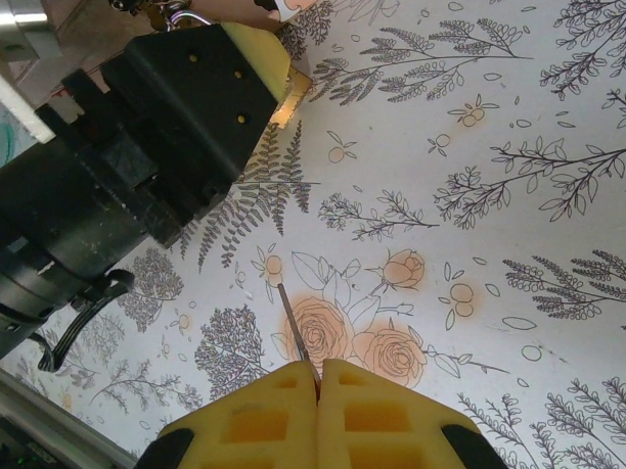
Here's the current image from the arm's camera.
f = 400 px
**Is the surface at 360,324 set back farther from the camera than the surface at 147,118? (yes/no)**
yes

**Find which of the surface at 114,118 and the key at 292,326 lies farther from the camera.**
key at 292,326

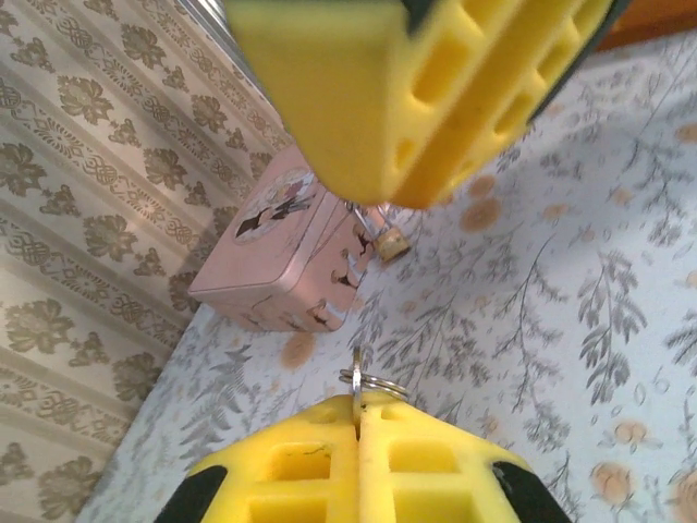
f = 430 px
**Is the small brass padlock at 392,243 set back farther from the camera than the surface at 265,435? (yes/no)**
yes

**Find which of the surface at 676,433 and the pink tin at 273,256 lies farther from the camera.**
pink tin at 273,256

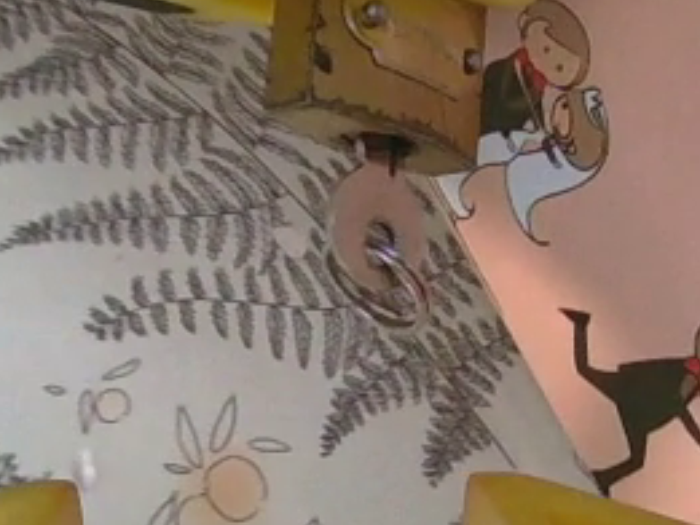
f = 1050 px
**Is the small brass padlock at 376,60 set back farther from the camera than the surface at 175,370? (yes/no)**
no

**Find which of the surface at 266,159 and the surface at 599,183 lies farther from the camera.**
surface at 266,159

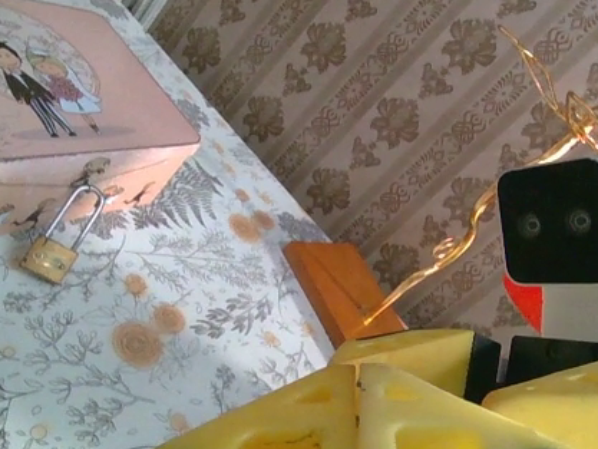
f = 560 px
**Is the pink tin at 16,83 set back farther from the camera than the surface at 541,260? (yes/no)**
yes

**Find which of the surface at 58,182 and the surface at 2,161 lies farther from the camera.**
surface at 58,182

